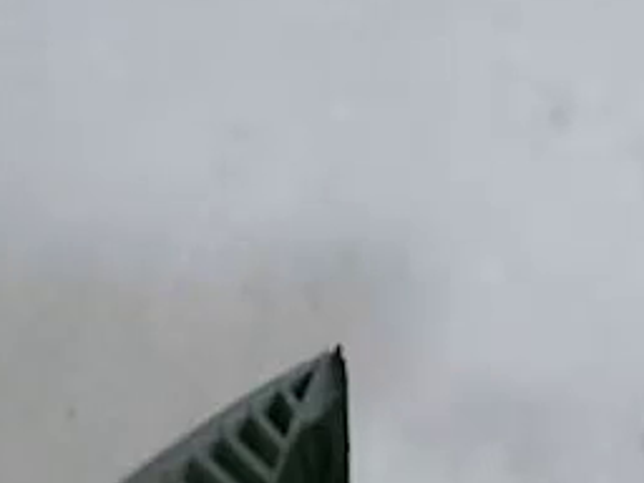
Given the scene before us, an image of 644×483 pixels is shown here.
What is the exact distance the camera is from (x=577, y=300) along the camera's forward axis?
196mm

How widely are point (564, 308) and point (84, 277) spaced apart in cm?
8.2

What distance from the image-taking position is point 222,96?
212 millimetres

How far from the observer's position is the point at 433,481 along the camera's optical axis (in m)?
0.183

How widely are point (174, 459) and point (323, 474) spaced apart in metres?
0.017

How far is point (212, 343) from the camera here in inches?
7.56

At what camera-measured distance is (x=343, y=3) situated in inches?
8.73

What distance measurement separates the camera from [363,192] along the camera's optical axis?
0.671ft

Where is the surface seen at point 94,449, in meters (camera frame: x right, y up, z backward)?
(-0.035, -0.032, -0.185)

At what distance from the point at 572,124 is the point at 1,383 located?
110mm

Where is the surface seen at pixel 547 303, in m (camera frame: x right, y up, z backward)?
(0.039, -0.011, -0.196)

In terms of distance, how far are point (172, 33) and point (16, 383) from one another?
71 millimetres

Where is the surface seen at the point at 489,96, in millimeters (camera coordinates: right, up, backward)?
(32, 28, -213)

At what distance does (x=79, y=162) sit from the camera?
20.6 cm

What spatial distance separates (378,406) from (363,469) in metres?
0.010

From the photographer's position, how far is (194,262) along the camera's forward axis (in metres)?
0.198

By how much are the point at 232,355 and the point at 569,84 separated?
0.083 metres

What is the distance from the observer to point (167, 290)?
7.72 inches
